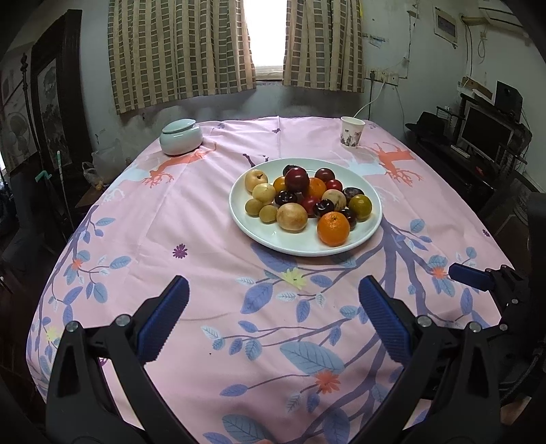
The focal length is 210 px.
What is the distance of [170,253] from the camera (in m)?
0.289

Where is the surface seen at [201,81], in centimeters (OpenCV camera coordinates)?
(-38.1, -71.7, 90.2)

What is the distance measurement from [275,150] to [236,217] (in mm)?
317

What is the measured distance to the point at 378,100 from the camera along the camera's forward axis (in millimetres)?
1077

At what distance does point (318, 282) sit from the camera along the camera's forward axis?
0.249m

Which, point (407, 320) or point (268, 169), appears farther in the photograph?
point (268, 169)

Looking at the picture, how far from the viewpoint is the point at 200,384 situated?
152 mm

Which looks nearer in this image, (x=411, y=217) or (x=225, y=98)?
(x=411, y=217)

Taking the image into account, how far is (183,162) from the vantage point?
51.6cm

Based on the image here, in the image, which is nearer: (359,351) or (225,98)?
(359,351)

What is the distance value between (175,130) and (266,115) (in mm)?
787

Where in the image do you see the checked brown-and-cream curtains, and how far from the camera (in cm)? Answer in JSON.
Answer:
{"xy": [180, 51], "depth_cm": 79.5}

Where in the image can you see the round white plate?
(269, 235)

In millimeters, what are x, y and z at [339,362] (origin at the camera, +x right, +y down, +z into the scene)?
(69, 150, 171)

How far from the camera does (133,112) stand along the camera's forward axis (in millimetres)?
1047

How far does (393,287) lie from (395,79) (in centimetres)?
139.7

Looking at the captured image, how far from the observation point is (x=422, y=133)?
99.7 cm

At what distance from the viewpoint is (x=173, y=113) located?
110.5 centimetres

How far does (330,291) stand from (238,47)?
3.811 feet

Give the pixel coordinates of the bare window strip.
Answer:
[268,32]
